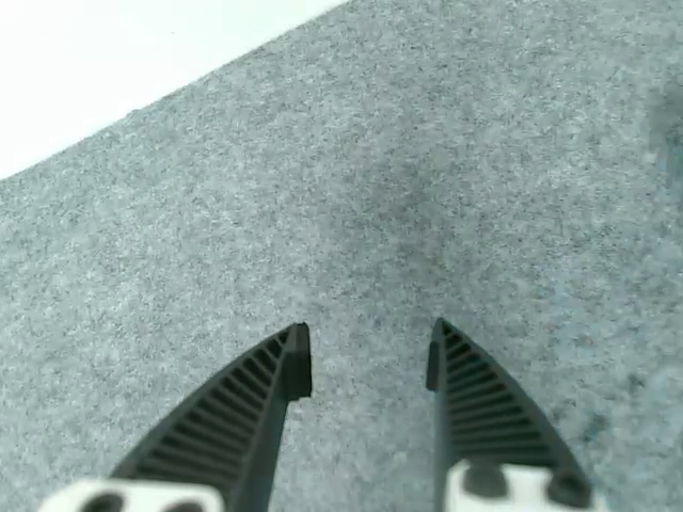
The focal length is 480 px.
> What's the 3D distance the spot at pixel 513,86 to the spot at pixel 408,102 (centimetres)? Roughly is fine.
6 centimetres
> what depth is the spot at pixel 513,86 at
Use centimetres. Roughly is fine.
28 centimetres
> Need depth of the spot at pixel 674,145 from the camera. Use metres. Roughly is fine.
0.26 metres
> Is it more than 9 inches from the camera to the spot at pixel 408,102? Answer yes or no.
Yes
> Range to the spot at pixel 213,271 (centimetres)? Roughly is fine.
28 centimetres
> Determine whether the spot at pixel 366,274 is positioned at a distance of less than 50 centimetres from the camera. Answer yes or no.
Yes
